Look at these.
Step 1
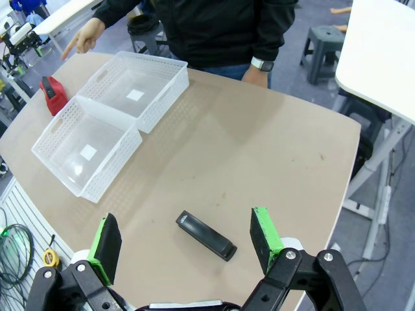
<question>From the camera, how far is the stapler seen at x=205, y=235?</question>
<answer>38.9 cm</answer>
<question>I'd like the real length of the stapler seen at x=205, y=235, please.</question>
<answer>11.8 cm</answer>
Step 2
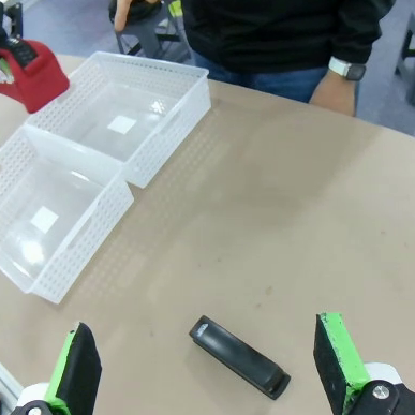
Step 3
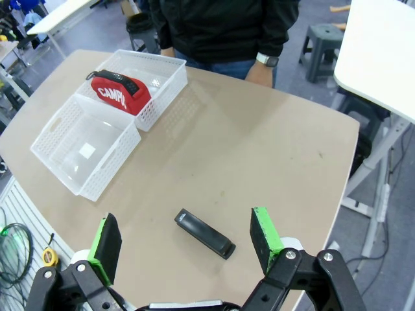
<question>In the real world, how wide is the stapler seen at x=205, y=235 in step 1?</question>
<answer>3.3 cm</answer>
